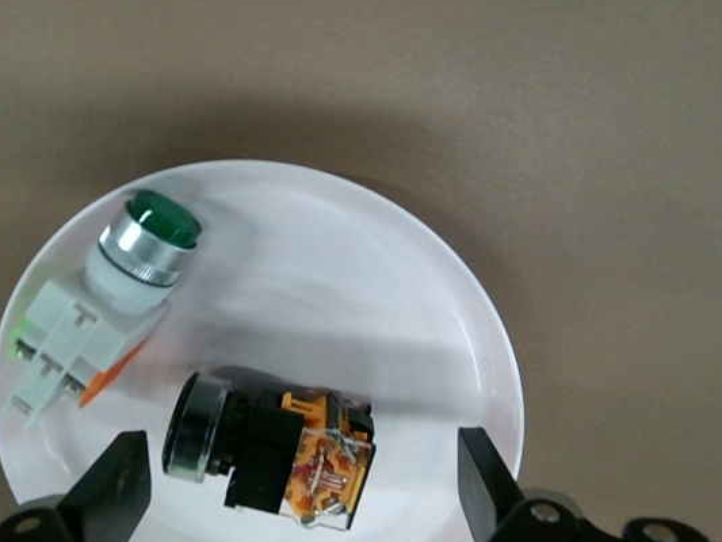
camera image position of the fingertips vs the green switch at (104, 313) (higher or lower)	Lower
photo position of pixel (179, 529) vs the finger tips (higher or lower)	Lower
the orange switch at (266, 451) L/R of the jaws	Left
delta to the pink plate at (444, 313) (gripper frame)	5 cm to the right / 3 cm up / 2 cm forward
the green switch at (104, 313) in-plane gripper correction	6 cm to the left / 4 cm up
